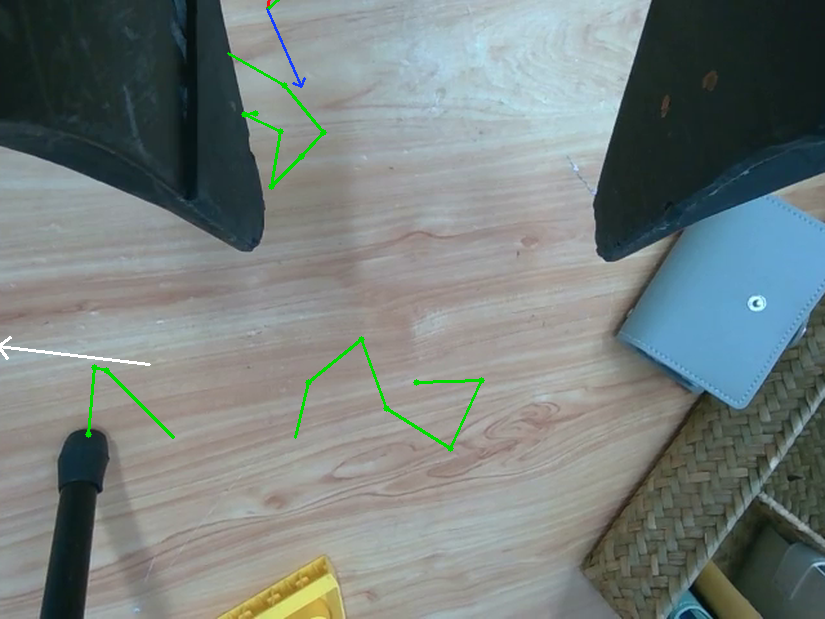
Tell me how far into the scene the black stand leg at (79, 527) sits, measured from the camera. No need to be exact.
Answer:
~0.20 m
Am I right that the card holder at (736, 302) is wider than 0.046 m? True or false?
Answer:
True
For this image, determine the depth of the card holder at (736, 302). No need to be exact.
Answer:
~0.29 m
